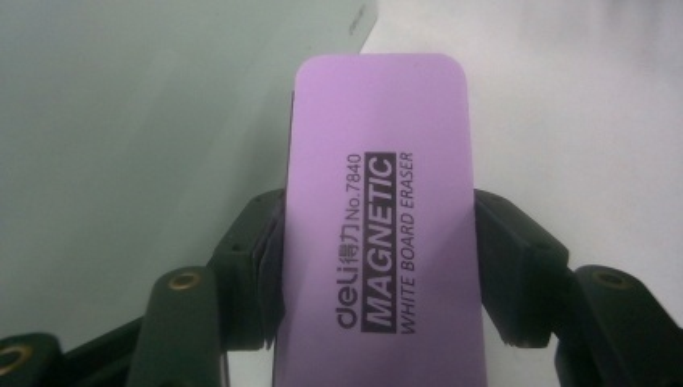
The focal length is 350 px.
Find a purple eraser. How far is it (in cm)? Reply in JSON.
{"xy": [380, 328], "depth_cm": 8.3}
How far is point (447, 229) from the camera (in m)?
0.09
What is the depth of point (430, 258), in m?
0.09
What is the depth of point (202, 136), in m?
0.11
